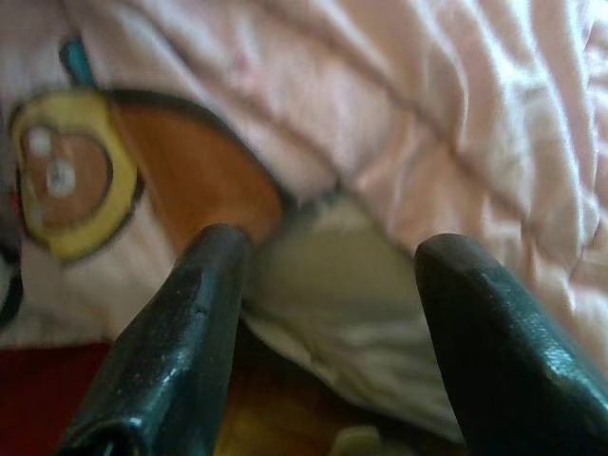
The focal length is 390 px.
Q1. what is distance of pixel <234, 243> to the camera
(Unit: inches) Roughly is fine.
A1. Pixel <234, 243> sits about 4in away.

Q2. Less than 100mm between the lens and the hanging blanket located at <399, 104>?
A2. no

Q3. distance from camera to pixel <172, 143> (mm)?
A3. 178mm or so.

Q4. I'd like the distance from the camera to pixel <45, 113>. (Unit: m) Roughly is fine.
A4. Its depth is about 0.18m.

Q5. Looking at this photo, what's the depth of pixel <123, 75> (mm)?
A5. Estimated at 175mm.

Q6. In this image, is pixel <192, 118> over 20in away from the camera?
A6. no

